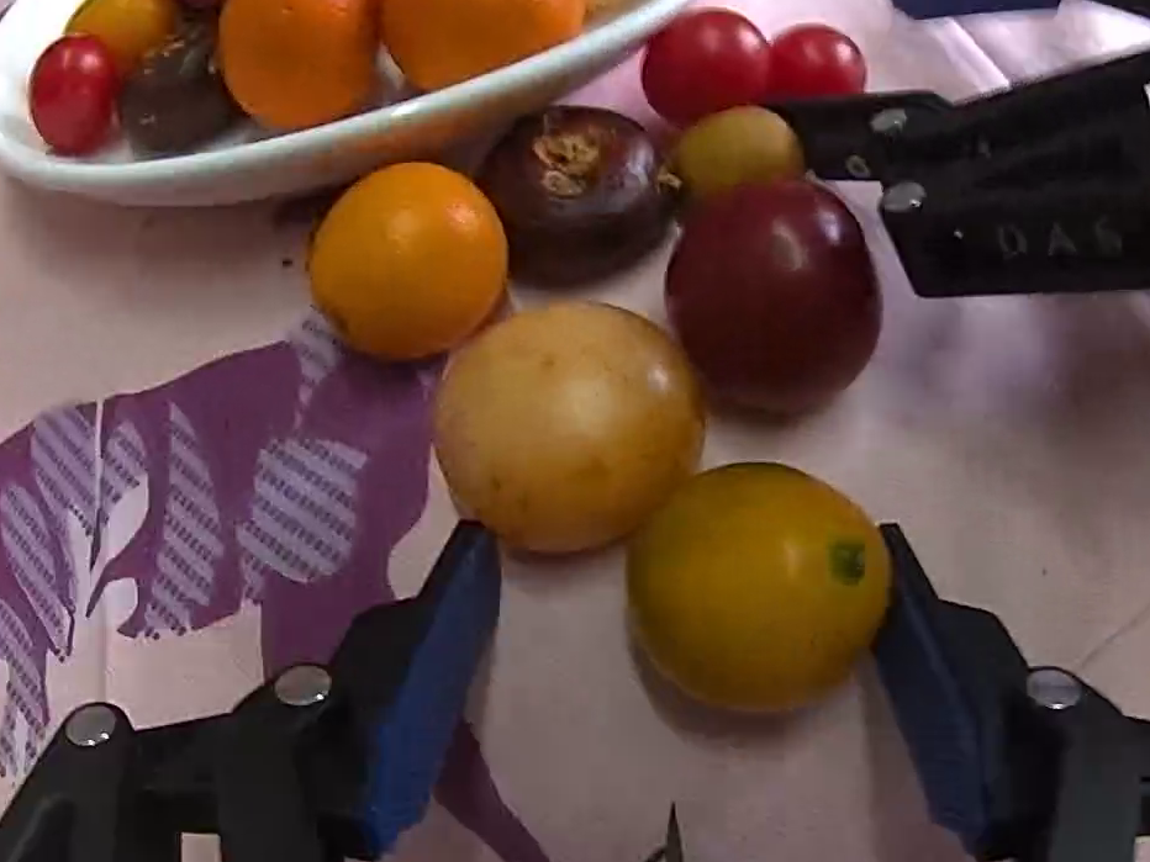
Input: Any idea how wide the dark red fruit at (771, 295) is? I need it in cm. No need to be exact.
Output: 4 centimeters
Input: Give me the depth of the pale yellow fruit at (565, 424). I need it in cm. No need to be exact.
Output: 11 centimeters
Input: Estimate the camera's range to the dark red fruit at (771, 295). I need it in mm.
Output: 119 millimeters
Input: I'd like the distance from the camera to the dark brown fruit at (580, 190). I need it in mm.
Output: 146 millimeters
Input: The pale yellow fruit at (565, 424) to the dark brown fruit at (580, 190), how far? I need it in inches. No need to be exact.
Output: 2 inches
